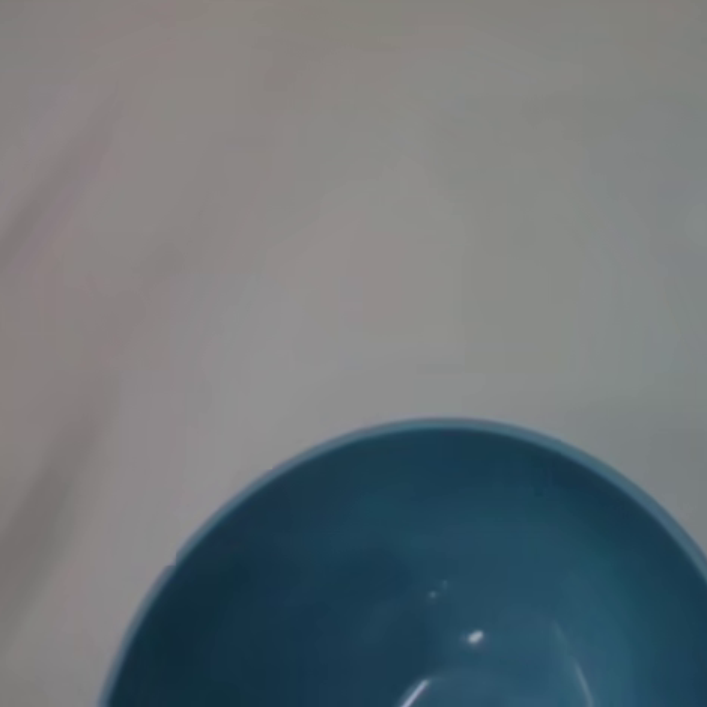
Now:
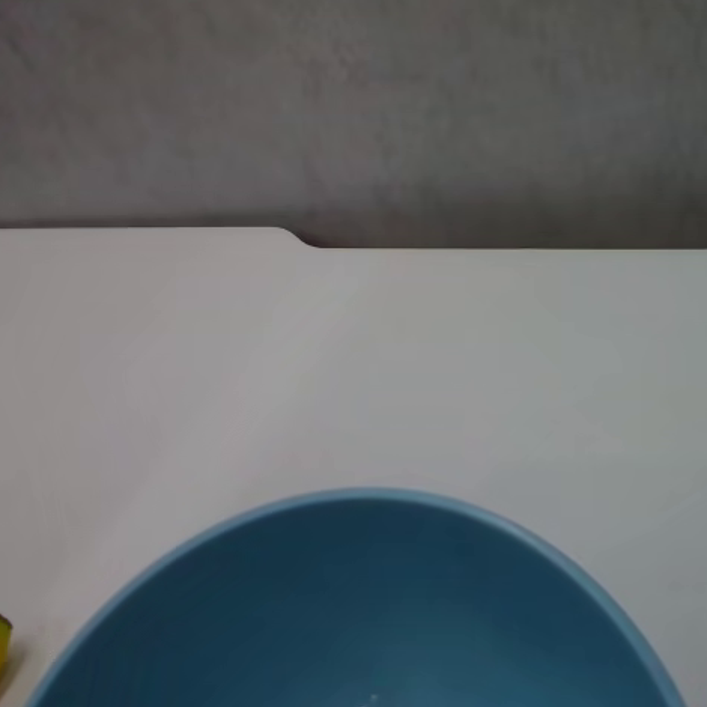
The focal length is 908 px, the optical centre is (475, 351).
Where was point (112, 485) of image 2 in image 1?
[49, 154]
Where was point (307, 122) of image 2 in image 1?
out of view
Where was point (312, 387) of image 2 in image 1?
[277, 34]
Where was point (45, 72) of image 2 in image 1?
out of view
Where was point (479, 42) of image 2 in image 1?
out of view
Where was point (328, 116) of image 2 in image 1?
out of view
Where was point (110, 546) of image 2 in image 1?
[58, 227]
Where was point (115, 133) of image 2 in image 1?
out of view
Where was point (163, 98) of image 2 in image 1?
out of view
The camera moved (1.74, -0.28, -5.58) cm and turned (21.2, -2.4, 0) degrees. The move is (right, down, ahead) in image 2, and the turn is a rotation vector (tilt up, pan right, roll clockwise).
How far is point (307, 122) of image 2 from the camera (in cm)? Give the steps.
In image 1: out of view, so can't triangulate
Depth by eye ~ 53.8 cm
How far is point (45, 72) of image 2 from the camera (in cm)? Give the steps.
In image 1: out of view, so can't triangulate
Depth by eye ~ 56.7 cm
